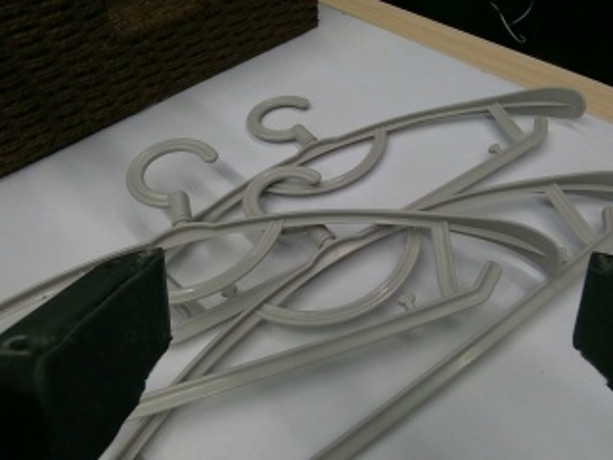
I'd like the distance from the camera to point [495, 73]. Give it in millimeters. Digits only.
450
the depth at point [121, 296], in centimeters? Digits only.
7.3
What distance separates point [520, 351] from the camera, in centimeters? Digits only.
22.9
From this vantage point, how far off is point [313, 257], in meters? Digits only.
0.263
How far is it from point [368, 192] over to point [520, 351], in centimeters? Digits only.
15.0
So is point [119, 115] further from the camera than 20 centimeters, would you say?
Yep
